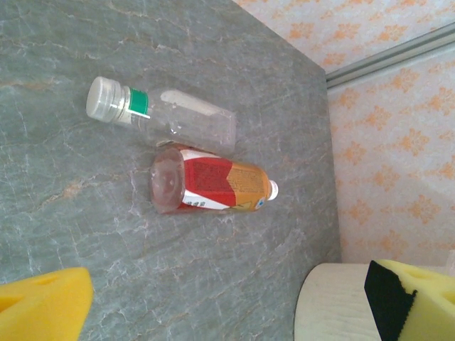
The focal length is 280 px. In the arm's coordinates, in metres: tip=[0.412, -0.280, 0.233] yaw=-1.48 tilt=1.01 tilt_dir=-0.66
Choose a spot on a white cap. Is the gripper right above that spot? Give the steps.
White cap: at (104, 92)
Where the gripper would land: (49, 250)
Offset right in the picture ~ 0.017 m
Offset up in the picture ~ 0.137 m
Picture right, in the arm's axes = (cos(yaw), sin(yaw)) = (cos(-1.48), sin(-1.48)) = (0.091, -0.996)
Picture up, in the arm's axes = (-sin(yaw), cos(yaw)) = (0.996, 0.091)
Move = offset right * picture right + offset up * picture up = 0.017 * (0.091, -0.996) + 0.137 * (0.996, 0.091) = (0.138, -0.004) m
New position = tip + move = (0.412, -0.280) + (0.138, -0.004) = (0.550, -0.284) m
Distance to move = sqrt(0.138**2 + (-0.004)**2) = 0.138 m
Lined up (within 0.02 m)? 0.138 >= 0.02, so no
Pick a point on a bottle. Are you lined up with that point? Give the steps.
Bottle: at (168, 115)
Where the gripper would land: (49, 250)
Offset right in the picture ~ 0.079 m
Offset up in the picture ~ 0.131 m
Picture right, in the arm's axes = (cos(yaw), sin(yaw)) = (cos(-1.48), sin(-1.48)) = (0.091, -0.996)
Picture up, in the arm's axes = (-sin(yaw), cos(yaw)) = (0.996, 0.091)
Move = offset right * picture right + offset up * picture up = 0.079 * (0.091, -0.996) + 0.131 * (0.996, 0.091) = (0.138, -0.067) m
New position = tip + move = (0.412, -0.280) + (0.138, -0.067) = (0.550, -0.347) m
Distance to move = sqrt(0.138**2 + (-0.067)**2) = 0.153 m
Lined up (within 0.02 m)? 0.153 >= 0.02, so no
